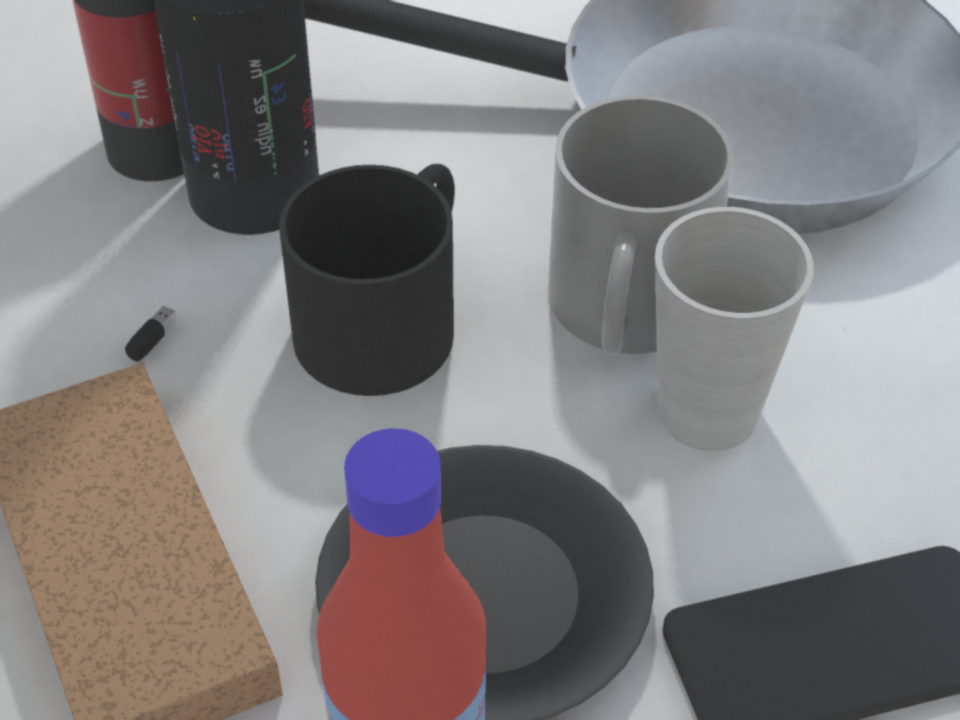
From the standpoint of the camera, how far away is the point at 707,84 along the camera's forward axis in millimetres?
986

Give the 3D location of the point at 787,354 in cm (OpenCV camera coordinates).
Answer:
(16.1, -0.3, 84.2)

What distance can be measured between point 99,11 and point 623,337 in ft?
1.06

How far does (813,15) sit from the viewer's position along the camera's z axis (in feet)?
3.33

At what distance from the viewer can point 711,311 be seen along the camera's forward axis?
2.341ft

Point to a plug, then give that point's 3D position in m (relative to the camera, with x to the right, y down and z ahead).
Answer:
(150, 334), at (-0.171, -0.013, 0.834)

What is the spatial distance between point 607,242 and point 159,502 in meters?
0.25

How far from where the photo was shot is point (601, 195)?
2.851 ft

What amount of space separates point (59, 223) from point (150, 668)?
321mm

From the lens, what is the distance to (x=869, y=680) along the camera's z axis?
703mm

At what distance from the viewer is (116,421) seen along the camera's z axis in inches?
30.41

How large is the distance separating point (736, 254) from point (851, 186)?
18.2 centimetres

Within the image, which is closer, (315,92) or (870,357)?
(870,357)

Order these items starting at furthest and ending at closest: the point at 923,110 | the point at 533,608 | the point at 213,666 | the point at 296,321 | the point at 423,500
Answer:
the point at 923,110 → the point at 296,321 → the point at 533,608 → the point at 213,666 → the point at 423,500

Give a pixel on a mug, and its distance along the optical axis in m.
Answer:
(371,242), 0.854 m

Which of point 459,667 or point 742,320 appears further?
point 742,320

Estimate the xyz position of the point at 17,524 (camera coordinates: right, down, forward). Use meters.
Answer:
(-0.211, 0.075, 0.731)

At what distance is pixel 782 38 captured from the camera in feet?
3.34

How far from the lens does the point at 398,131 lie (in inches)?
37.82
